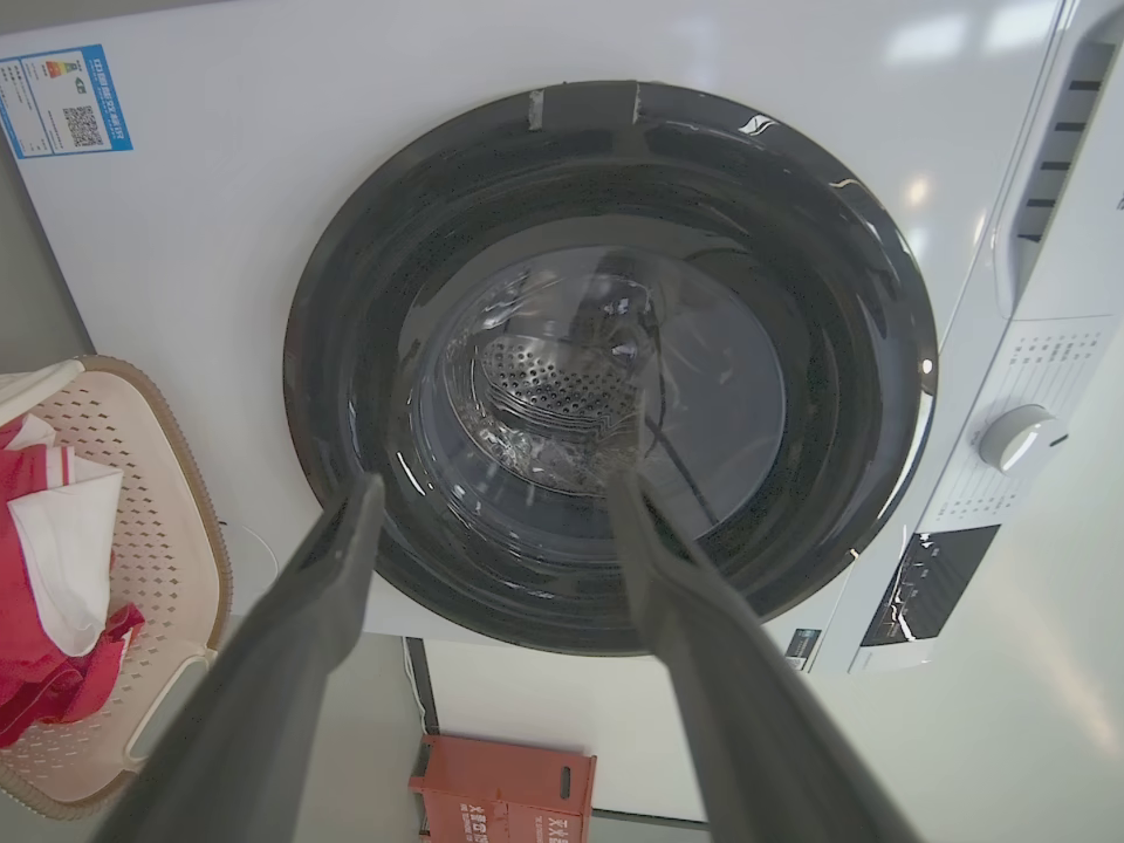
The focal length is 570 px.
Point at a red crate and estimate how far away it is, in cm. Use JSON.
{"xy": [506, 796], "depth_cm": 141.1}
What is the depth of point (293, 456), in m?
0.536
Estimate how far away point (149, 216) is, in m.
0.434
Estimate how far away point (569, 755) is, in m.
1.536
